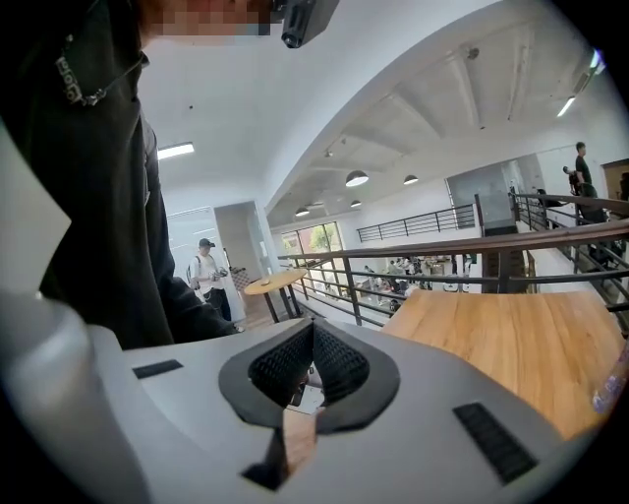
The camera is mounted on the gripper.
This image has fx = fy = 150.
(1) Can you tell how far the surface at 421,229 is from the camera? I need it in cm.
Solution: I'd say 487.0 centimetres.
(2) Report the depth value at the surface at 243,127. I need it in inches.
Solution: The depth is 77.5 inches.
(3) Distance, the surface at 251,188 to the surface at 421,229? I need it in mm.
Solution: Roughly 5702 millimetres.
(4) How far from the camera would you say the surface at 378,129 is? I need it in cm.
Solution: 282.4 centimetres.
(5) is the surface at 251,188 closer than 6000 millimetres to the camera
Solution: yep
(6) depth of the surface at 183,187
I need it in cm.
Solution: It's about 209.6 centimetres away.
